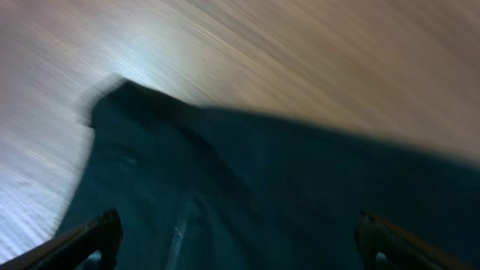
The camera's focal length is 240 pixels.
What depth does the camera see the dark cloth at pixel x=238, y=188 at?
The camera sees the dark cloth at a depth of 24.3 centimeters.

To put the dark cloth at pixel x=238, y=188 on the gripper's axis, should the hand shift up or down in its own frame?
To aim directly at the dark cloth at pixel x=238, y=188, the end effector must shift, in its own frame, down.

